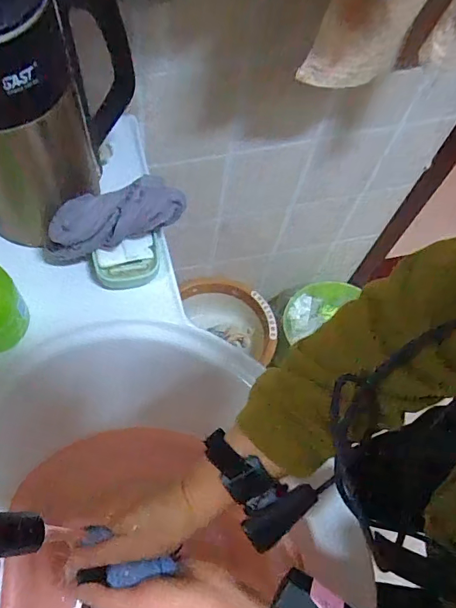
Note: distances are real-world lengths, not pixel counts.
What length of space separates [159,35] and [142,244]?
0.871ft

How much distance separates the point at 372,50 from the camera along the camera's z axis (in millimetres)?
640

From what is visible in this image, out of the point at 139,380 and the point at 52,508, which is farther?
the point at 139,380

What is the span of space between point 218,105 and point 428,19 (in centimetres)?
26.4

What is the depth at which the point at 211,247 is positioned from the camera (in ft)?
3.189

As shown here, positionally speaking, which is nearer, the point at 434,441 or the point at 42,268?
the point at 434,441

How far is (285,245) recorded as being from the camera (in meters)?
1.029

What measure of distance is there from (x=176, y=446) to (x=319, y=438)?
199 mm

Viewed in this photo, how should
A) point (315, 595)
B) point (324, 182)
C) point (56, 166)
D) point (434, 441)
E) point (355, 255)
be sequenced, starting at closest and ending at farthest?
point (315, 595) < point (434, 441) < point (56, 166) < point (324, 182) < point (355, 255)

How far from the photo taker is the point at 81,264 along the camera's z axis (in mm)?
549

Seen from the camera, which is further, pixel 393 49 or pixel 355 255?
pixel 355 255

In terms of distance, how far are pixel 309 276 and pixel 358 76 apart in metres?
0.510

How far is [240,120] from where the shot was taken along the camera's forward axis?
2.477ft

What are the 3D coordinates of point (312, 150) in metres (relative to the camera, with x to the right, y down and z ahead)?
(0.129, -0.247, 0.846)

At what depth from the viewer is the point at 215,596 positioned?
0.300m

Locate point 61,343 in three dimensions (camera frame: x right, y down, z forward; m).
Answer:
(-0.216, 0.053, 0.521)

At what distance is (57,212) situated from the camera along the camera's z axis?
0.497m

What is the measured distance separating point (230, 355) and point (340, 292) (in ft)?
2.327

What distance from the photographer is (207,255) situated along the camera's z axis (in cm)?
98.6

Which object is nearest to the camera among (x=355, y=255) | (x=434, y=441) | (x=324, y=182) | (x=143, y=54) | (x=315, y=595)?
(x=315, y=595)

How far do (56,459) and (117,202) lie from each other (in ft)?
1.002

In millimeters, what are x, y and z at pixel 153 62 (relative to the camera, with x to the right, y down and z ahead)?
(-112, -313, 644)

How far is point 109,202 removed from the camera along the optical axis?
0.513 meters
